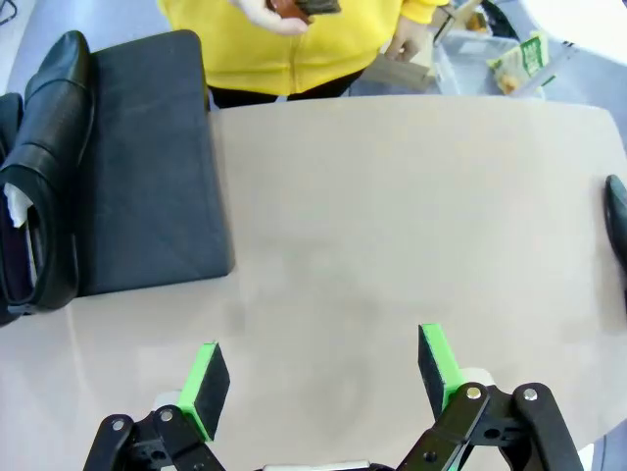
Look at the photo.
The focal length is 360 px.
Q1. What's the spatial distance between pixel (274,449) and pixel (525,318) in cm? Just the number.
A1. 35.9

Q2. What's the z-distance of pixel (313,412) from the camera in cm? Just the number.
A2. 37.8

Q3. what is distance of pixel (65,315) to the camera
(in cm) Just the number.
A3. 38.4

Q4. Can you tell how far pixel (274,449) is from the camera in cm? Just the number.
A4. 36.8

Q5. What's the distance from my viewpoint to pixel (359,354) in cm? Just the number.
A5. 39.3

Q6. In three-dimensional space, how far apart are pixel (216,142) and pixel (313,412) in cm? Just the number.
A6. 35.2

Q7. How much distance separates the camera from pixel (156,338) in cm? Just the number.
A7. 38.6

